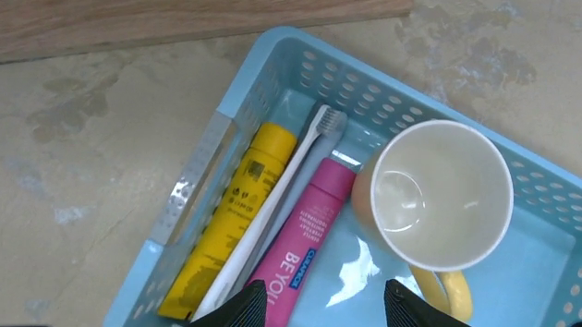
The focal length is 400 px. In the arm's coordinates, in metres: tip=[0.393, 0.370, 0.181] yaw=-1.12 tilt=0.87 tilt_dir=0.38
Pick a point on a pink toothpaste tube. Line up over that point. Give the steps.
Pink toothpaste tube: at (285, 264)
Going straight down, the gripper lands at: (309, 262)
Offset right in the image ≈ -0.016 m
Offset up in the image ≈ -0.001 m
Image right, in the arm's axes = (cos(yaw), sin(yaw)) = (cos(-1.12), sin(-1.12)) = (0.436, -0.900)
Image up, in the arm's axes = (-sin(yaw), cos(yaw)) = (0.900, 0.436)
Move = offset right · image right + offset up · image up = -0.016 · (0.436, -0.900) + (-0.001) · (0.900, 0.436) = (-0.008, 0.014) m
Goal = tip + move = (0.393, 0.370) + (-0.008, 0.014) = (0.385, 0.384) m
Length of the move = √((-0.008)² + 0.014²) = 0.016 m
Lined up before the move (within 0.02 m)? 0.016 < 0.02, so yes
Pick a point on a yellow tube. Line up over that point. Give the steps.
Yellow tube: at (260, 167)
Going straight down, the gripper lands at: (309, 262)
Offset right in the image ≈ -0.034 m
Offset up in the image ≈ 0.065 m
Image right, in the arm's axes = (cos(yaw), sin(yaw)) = (cos(-1.12), sin(-1.12)) = (0.436, -0.900)
Image up, in the arm's axes = (-sin(yaw), cos(yaw)) = (0.900, 0.436)
Move = offset right · image right + offset up · image up = -0.034 · (0.436, -0.900) + 0.065 · (0.900, 0.436) = (0.044, 0.059) m
Goal = tip + move = (0.393, 0.370) + (0.044, 0.059) = (0.437, 0.429) m
Length of the move = √(0.044² + 0.059²) = 0.074 m
Lined up before the move (within 0.02 m)? 0.074 ≥ 0.02, so no
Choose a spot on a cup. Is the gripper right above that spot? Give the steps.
Cup: at (432, 187)
Going straight down, the gripper lands at: (309, 262)
Offset right in the image ≈ 0.079 m
Offset up in the image ≈ 0.049 m
Image right, in the arm's axes = (cos(yaw), sin(yaw)) = (cos(-1.12), sin(-1.12)) = (0.436, -0.900)
Image up, in the arm's axes = (-sin(yaw), cos(yaw)) = (0.900, 0.436)
Move = offset right · image right + offset up · image up = 0.079 · (0.436, -0.900) + 0.049 · (0.900, 0.436) = (0.079, -0.050) m
Goal = tip + move = (0.393, 0.370) + (0.079, -0.050) = (0.472, 0.320) m
Length of the move = √(0.079² + (-0.050)²) = 0.093 m
Lined up (within 0.02 m)? 0.093 ≥ 0.02, so no
